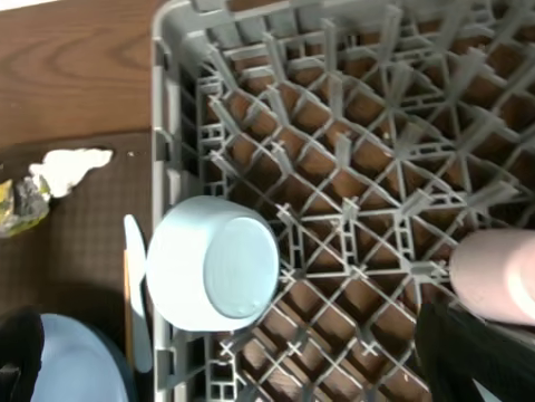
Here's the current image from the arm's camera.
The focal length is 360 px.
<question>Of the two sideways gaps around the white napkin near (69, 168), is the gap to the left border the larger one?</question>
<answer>no</answer>
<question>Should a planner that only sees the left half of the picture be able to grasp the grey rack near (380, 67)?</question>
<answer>no</answer>
